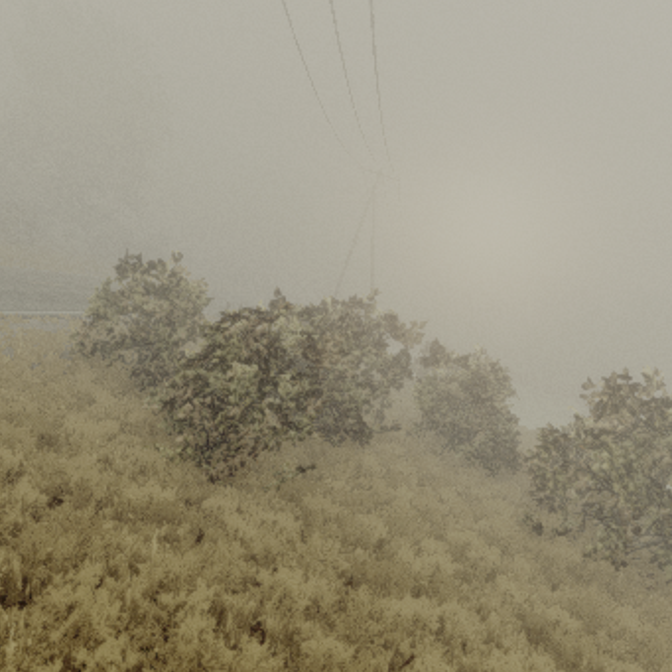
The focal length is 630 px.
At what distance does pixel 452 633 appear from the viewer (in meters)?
7.86

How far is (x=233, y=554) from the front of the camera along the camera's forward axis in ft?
24.3

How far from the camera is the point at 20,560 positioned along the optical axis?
6185mm

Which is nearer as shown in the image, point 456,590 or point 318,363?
point 456,590

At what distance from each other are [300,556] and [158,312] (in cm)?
829

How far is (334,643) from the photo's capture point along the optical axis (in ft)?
20.5

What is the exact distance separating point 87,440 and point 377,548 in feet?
15.5

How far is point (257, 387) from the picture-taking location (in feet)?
34.4

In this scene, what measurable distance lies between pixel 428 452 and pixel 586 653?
9.21m

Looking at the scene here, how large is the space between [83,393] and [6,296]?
9.35 m

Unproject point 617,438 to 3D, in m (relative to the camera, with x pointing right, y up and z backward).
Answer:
(5.29, -1.87, -12.45)

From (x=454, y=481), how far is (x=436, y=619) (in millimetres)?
6595

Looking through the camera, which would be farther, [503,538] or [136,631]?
[503,538]

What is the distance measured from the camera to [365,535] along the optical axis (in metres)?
9.76

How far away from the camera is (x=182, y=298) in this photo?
14.1 metres

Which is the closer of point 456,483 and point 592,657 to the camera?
point 592,657

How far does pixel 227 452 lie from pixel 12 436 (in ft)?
9.98

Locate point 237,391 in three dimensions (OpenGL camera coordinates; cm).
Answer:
(-153, -80, -962)

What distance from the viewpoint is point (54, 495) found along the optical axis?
8273mm

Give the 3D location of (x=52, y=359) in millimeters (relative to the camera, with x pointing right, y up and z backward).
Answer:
(-6336, -483, -13797)

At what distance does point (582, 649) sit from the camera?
25.6 feet

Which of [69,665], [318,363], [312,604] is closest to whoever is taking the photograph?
[69,665]

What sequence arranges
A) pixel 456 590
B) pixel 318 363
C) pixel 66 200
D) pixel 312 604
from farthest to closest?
pixel 66 200 → pixel 318 363 → pixel 456 590 → pixel 312 604
